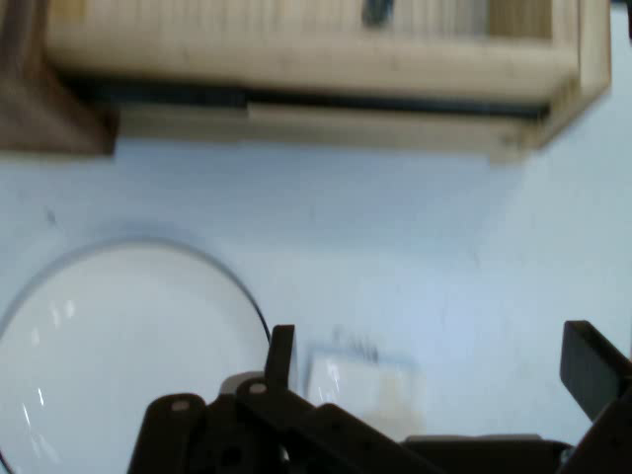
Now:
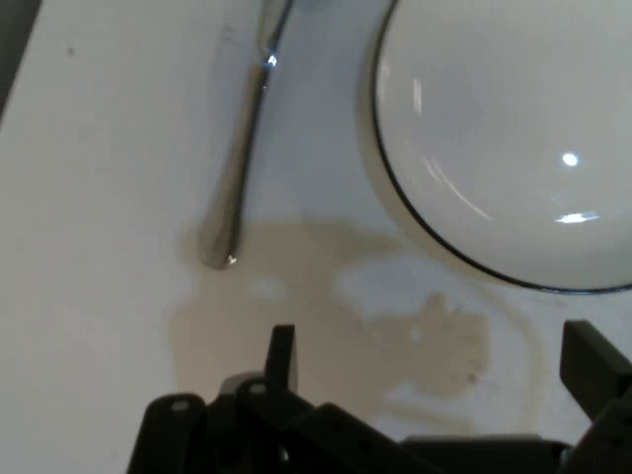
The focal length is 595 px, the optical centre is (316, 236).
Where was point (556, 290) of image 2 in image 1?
out of view
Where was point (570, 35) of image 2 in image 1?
[139, 336]
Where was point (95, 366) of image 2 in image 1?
out of view
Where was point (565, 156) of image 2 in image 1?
hidden
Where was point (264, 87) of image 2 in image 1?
out of view
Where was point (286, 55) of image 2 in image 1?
out of view
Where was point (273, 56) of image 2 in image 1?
out of view
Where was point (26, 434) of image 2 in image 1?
out of view
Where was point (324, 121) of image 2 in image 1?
out of view
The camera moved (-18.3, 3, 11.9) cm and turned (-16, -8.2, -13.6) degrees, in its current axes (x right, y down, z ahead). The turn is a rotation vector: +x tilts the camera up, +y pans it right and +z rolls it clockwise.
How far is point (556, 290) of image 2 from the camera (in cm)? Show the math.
Match in image 1: out of view, so can't triangulate
Estimated depth ≈ 27.8 cm
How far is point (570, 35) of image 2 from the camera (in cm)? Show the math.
Match in image 1: (139, 336)
Lens distortion: small
Without the rotation = (139, 336) rotated by (16, 8.2, 13.6) degrees = (230, 136)
Shift in x = 230 − 570 = -340 px
Pixels from centre = 230 − 316 = -86 px
Depth = (focal length × move right − pixels from centre × move ahead) ÷ shift = (595 × (-18.3) − (-86) × 11.9) ÷ (-340) = (-10888.5 − (-1023.4)) ÷ (-340) = -9865.1 ÷ (-340) = 29.0 cm
